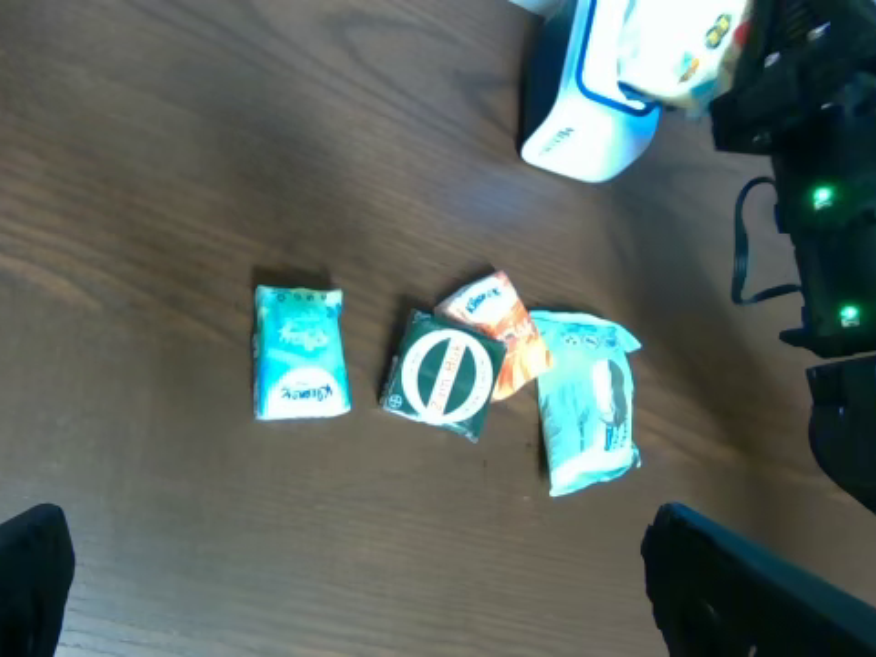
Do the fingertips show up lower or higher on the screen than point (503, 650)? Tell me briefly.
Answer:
In the shot, the fingertips appear higher than point (503, 650).
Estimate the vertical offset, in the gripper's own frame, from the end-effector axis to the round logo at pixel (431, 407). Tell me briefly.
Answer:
Move the gripper 5.0 inches down.
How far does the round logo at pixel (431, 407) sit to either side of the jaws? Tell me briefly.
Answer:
About 1.8 inches right, I think.
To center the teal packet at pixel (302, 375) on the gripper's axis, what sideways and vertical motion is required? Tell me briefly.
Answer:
Go 1.1 inches left and 3.8 inches down.
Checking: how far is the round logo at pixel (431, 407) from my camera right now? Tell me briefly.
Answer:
It's roughly 14.0 inches from the lens.
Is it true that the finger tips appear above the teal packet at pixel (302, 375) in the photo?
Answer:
No.
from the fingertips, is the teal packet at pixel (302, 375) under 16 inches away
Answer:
yes
